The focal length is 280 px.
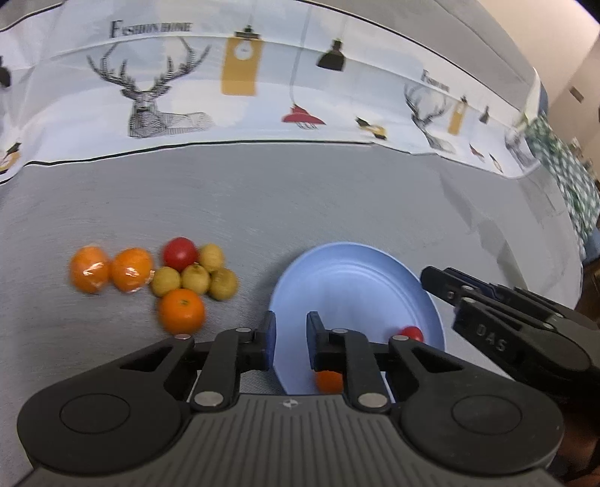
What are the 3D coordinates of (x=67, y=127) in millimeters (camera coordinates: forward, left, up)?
(263, 313, 172)

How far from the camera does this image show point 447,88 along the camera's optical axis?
0.547 m

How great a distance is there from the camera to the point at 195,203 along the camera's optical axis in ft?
0.930

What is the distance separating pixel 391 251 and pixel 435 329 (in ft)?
0.381

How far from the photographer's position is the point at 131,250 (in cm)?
20.8

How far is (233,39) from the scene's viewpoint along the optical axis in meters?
0.339

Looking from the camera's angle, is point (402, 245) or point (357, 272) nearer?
point (357, 272)

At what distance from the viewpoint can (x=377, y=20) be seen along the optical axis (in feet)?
1.225

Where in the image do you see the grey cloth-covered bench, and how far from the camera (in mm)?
(300, 199), 336 mm

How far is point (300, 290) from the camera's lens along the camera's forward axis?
10.25 inches

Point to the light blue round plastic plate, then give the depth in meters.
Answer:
[338, 277], 0.286 meters

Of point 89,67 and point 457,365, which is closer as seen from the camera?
point 457,365

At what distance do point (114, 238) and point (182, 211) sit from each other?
0.078m

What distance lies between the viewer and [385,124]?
51.5 cm

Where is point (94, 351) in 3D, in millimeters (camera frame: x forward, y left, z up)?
(175, 162, -82)

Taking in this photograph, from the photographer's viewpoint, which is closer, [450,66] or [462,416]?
[462,416]

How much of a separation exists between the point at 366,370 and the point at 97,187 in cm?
31.2

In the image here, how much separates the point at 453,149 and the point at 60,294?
32.75 inches

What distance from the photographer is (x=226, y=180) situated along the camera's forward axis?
313 millimetres
